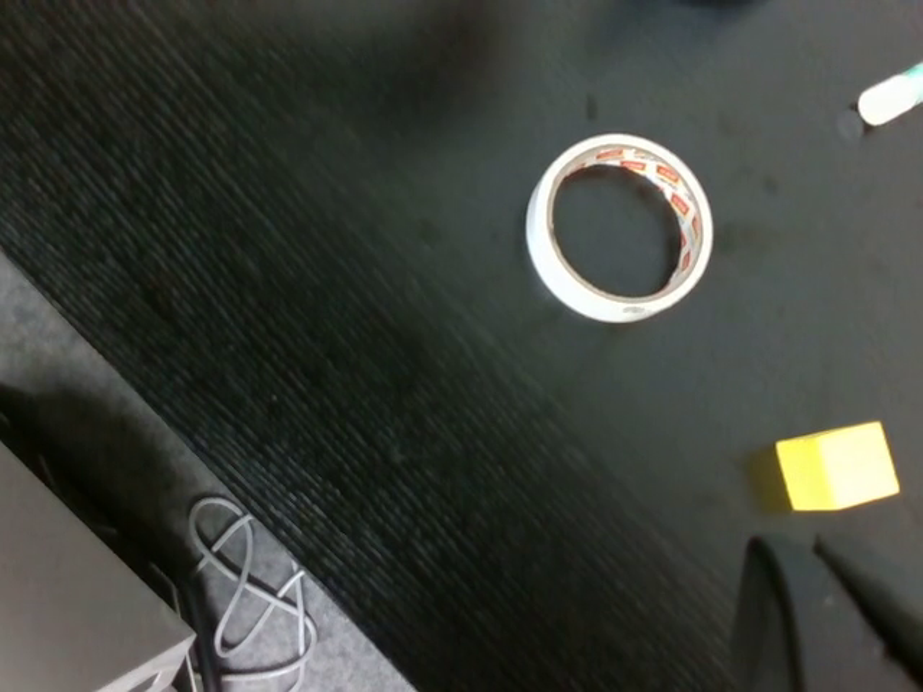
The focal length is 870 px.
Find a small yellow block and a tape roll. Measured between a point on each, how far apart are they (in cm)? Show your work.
Small yellow block: at (834, 469), depth ≈ 43.4 cm
Tape roll: at (629, 152), depth ≈ 46.2 cm
Difference across the image ≈ 19.0 cm
Depth difference = 46.2 − 43.4 = 2.8 cm
Distance = √(difference across the image² + depth difference²) = √(19.0² + 2.8²) = 19.2 cm
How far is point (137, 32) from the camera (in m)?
0.431
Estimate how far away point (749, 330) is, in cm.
47.8
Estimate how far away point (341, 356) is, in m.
0.424
